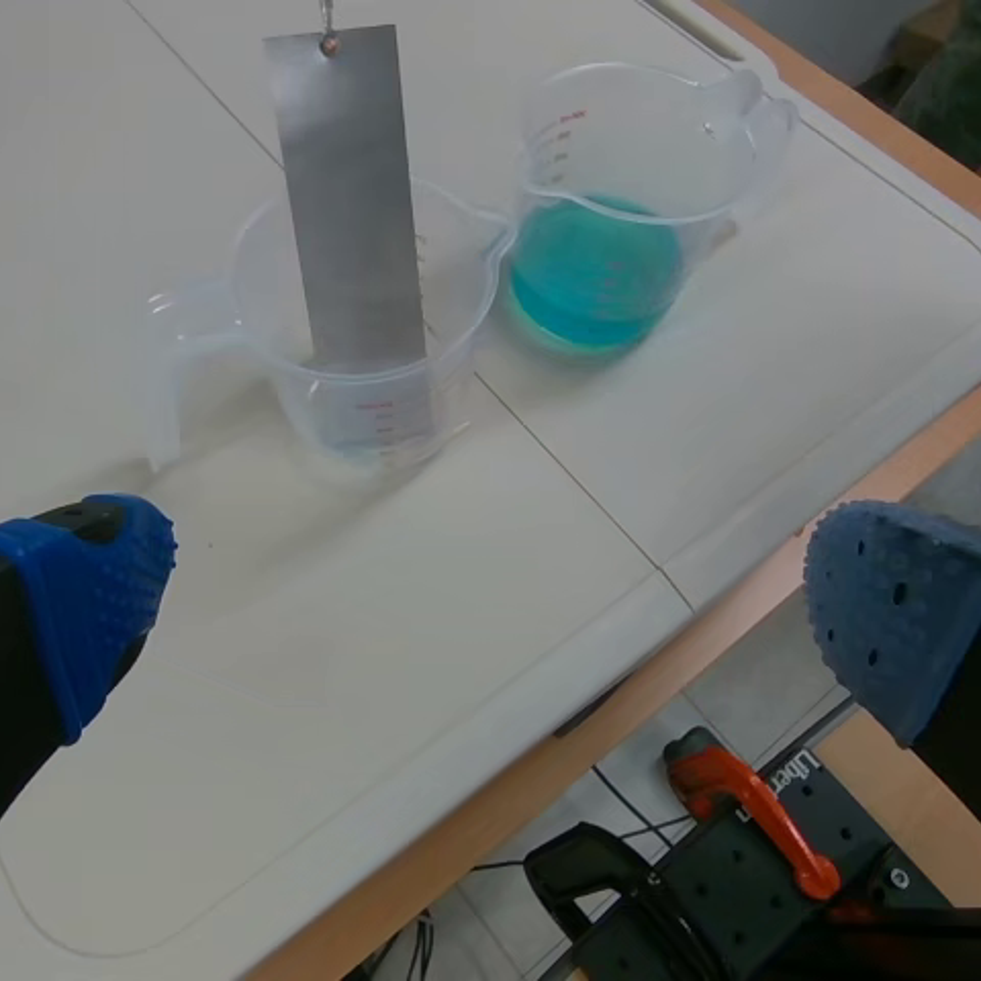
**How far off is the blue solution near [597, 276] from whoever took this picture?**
33.1 centimeters

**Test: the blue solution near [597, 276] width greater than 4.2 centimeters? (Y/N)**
Y

